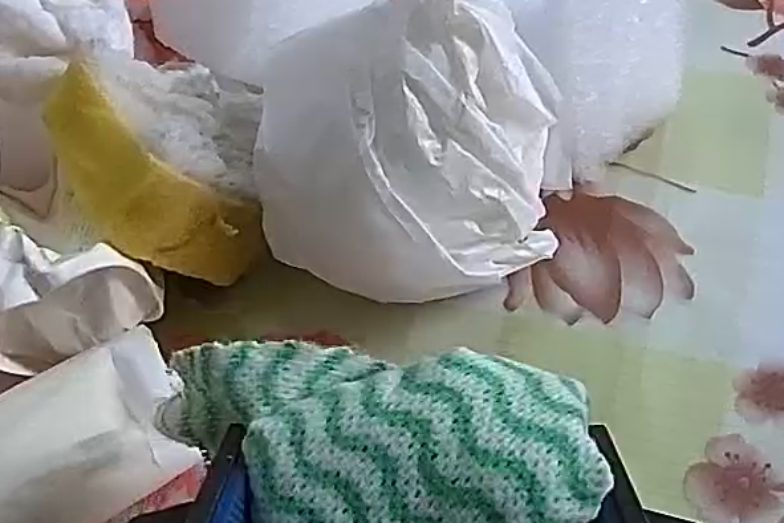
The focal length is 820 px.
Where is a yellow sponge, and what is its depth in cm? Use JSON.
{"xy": [154, 154], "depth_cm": 18.1}
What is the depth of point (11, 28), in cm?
20.2
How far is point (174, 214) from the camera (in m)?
0.180
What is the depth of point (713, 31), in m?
0.265
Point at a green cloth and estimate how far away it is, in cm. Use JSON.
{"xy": [426, 495], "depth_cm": 9.6}
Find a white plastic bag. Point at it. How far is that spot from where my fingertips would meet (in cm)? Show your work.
Where the fingertips would meet: at (420, 475), depth ≈ 12.9 cm
White plastic bag: at (405, 117), depth ≈ 16.5 cm
Forward = object depth - fingertip depth = 16.5 - 12.9 = 3.6 cm
Right of the fingertips ≈ -0.3 cm
Down from the fingertips ≈ -6.3 cm
Distance = √(forward² + right² + down²) = √(3.6² + (-0.3)² + (-6.3)²) = 7.3 cm
